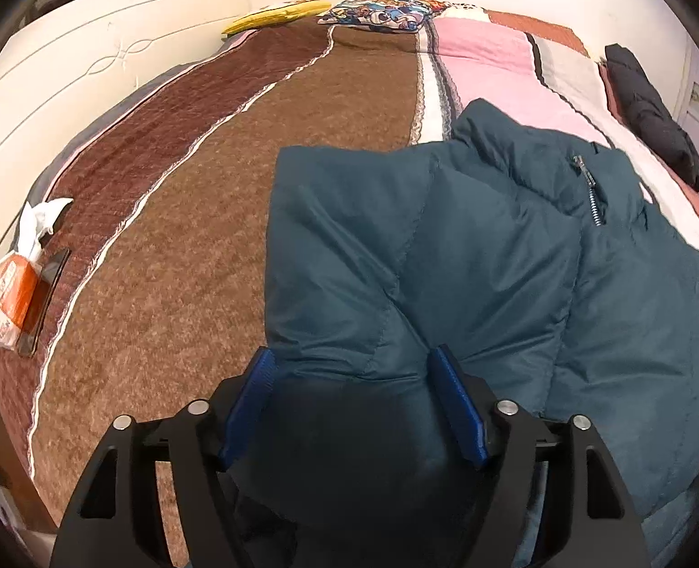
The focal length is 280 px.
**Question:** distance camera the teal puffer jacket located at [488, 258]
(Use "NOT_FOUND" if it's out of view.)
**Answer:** 122 mm.

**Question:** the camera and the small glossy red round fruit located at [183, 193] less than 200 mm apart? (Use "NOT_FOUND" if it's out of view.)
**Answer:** NOT_FOUND

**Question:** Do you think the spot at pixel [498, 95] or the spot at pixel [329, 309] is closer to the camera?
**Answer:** The spot at pixel [329, 309].

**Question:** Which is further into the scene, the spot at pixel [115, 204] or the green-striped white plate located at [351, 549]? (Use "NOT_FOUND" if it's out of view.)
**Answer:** NOT_FOUND

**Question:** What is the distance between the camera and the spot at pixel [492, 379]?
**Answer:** 104 mm.

